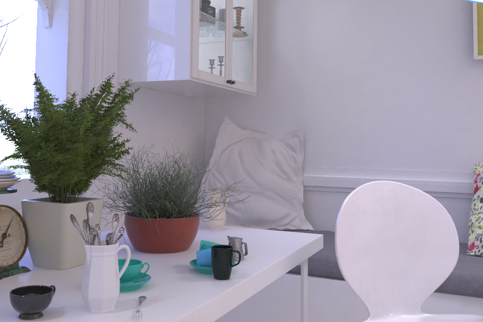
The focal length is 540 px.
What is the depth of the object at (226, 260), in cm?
133.3
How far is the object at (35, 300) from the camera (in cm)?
102.7
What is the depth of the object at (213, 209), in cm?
213.5
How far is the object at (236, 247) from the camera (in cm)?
156.5
